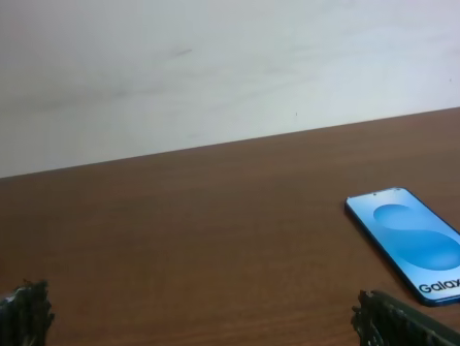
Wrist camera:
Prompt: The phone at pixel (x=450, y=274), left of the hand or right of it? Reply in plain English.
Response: My answer: right.

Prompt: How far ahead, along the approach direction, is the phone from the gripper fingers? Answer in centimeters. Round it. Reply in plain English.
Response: Roughly 15 cm.

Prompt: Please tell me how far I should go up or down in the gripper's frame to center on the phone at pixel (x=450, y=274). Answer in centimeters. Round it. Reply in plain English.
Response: Move the gripper 12 cm down.

